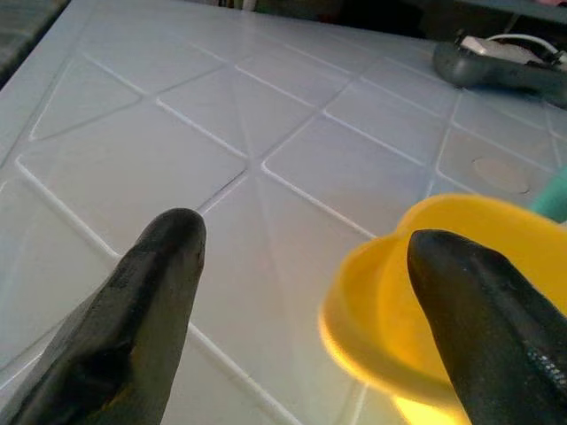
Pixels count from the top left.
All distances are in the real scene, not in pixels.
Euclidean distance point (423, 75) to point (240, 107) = 0.28 metres
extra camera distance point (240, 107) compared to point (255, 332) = 0.15 metres
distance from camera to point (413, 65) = 0.48 metres
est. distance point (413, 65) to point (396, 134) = 0.22 metres
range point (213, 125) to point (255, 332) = 0.17 metres
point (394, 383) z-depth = 0.09 metres
